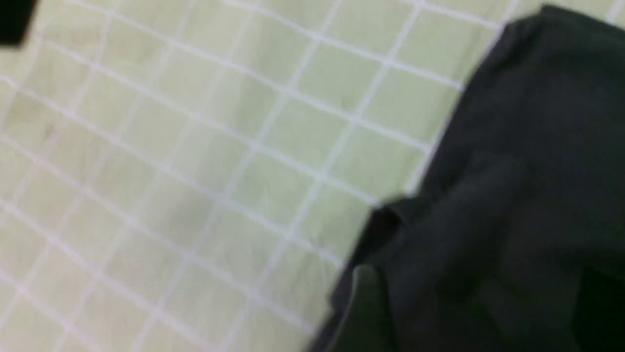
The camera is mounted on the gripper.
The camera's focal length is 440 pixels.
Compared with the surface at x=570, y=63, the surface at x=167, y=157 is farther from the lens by 2.6 inches.
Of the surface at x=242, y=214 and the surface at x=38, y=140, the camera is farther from the surface at x=38, y=140.
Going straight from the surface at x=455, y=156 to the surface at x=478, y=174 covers 0.6 inches.
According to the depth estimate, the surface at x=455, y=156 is 9.3 inches from the camera.
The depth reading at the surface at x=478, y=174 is 9.0 inches.
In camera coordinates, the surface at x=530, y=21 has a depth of 9.4 inches.
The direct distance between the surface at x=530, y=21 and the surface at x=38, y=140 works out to 13.3 inches.
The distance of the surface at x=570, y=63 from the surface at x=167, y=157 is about 9.6 inches.
